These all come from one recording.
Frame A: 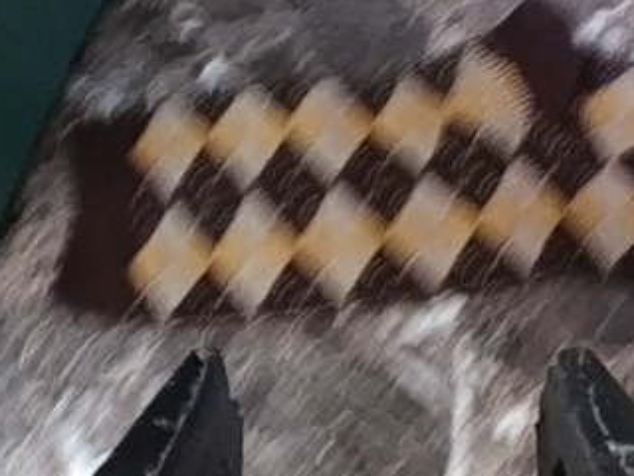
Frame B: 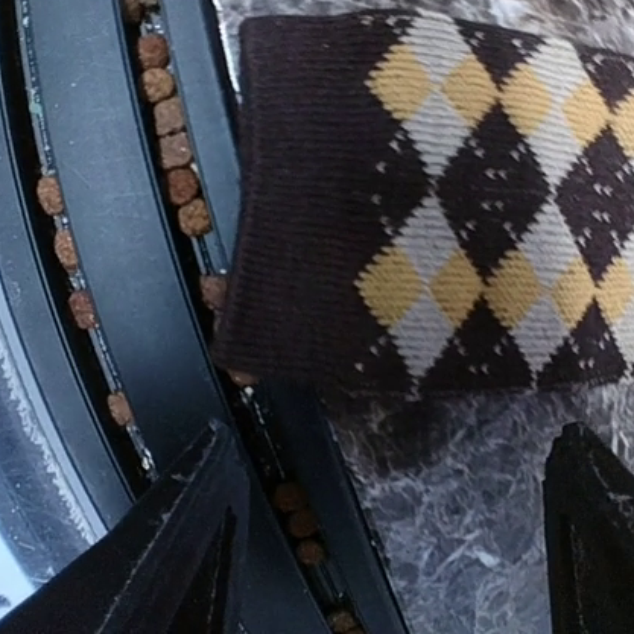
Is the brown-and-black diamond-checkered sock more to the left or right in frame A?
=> right
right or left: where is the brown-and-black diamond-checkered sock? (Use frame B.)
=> right
